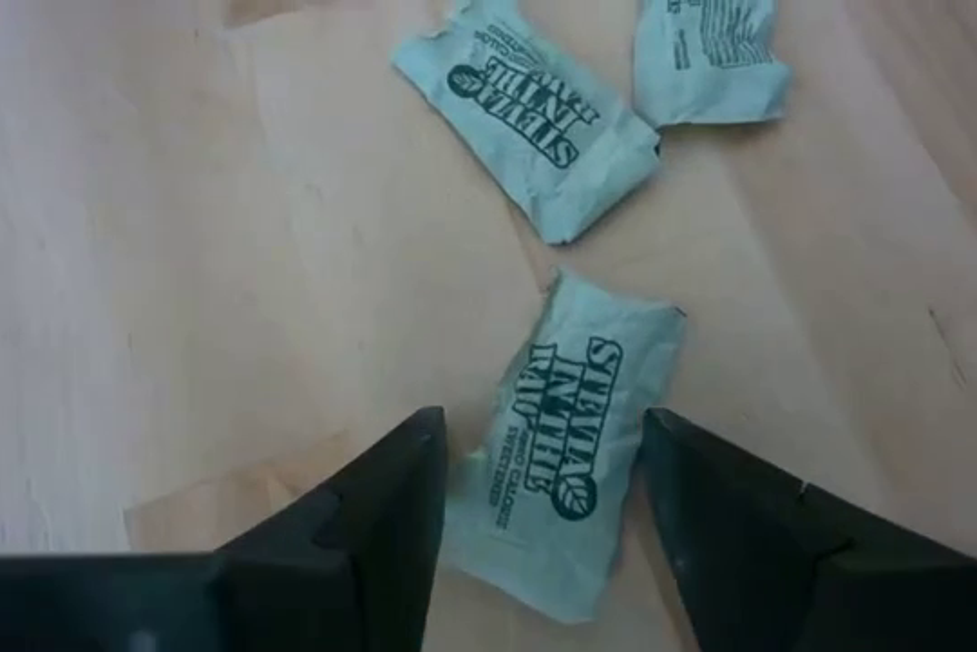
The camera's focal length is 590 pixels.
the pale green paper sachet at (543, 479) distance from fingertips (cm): 0.9
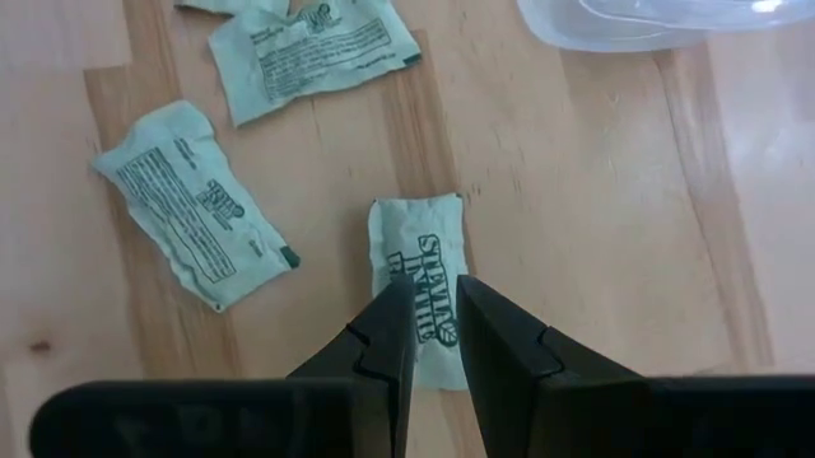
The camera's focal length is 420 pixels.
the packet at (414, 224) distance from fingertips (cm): 2.4
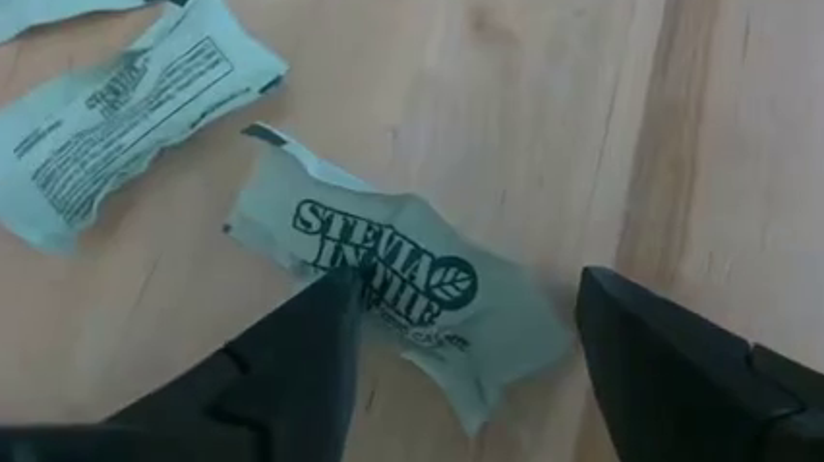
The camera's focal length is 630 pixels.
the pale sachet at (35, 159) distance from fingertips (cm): 8.3
